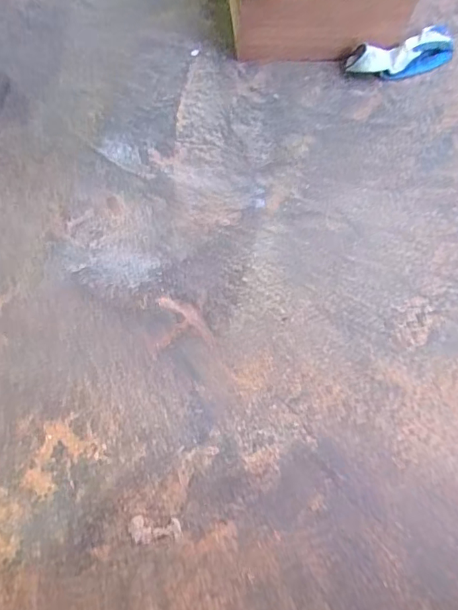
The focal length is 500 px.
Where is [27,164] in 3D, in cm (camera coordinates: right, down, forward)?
(-31.0, -21.6, 77.3)

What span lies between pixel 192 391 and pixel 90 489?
16.6 cm

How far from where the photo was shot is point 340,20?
2.538ft

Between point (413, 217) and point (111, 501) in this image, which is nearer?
point (111, 501)

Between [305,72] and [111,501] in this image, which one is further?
[305,72]

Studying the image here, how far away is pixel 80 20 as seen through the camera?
89.0 cm

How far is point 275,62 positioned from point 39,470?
71.3 cm

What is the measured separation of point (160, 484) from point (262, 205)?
1.351 feet

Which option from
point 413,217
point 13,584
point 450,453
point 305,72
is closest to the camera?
point 13,584

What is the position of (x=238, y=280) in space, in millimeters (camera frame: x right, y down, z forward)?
(14, -34, 693)

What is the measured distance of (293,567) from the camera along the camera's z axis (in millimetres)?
558

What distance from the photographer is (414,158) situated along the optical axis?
783 mm

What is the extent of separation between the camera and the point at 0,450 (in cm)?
60.1

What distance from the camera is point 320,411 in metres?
0.63

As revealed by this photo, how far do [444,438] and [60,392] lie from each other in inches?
19.24

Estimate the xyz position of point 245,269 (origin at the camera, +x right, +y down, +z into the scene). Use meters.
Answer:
(0.023, -0.050, 0.700)

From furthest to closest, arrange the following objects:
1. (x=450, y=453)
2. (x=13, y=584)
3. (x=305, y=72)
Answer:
(x=305, y=72) → (x=450, y=453) → (x=13, y=584)

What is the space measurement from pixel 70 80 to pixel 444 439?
30.37 inches

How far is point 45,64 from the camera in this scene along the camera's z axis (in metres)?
0.83

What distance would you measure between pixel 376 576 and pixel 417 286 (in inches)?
14.78

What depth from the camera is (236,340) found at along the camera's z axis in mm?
662

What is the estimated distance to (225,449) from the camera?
23.88 inches

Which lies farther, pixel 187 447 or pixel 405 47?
pixel 405 47
